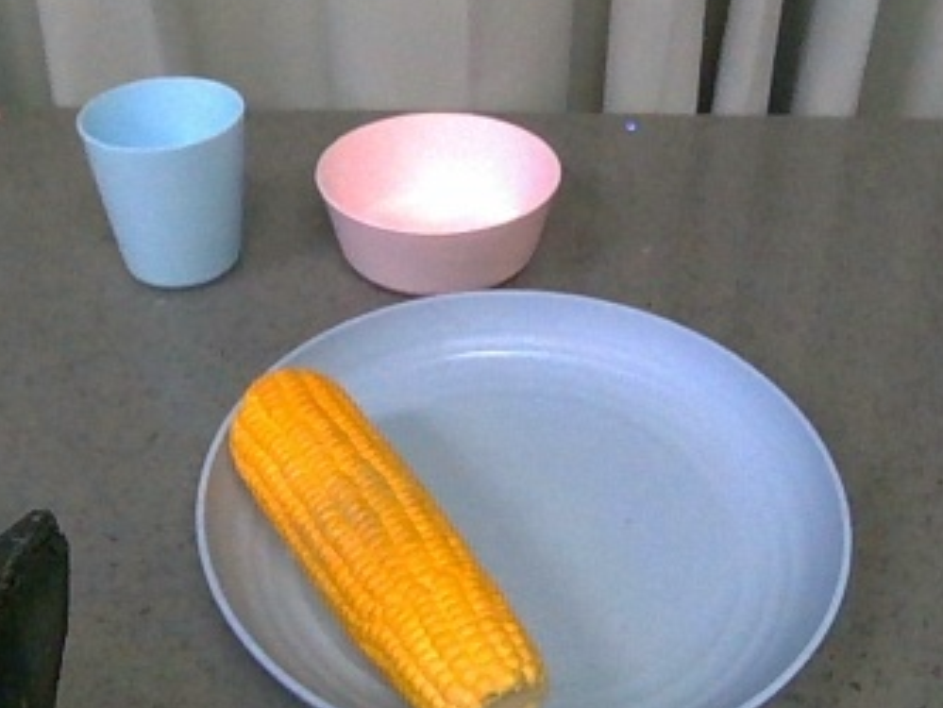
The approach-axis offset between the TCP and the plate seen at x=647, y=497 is 25.2 cm.
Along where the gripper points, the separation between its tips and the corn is 20.3 cm.
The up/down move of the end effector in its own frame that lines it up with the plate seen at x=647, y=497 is 21.2 cm down.
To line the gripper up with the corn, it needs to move 3.8 cm left.
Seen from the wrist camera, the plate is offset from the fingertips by 7.0 cm right.
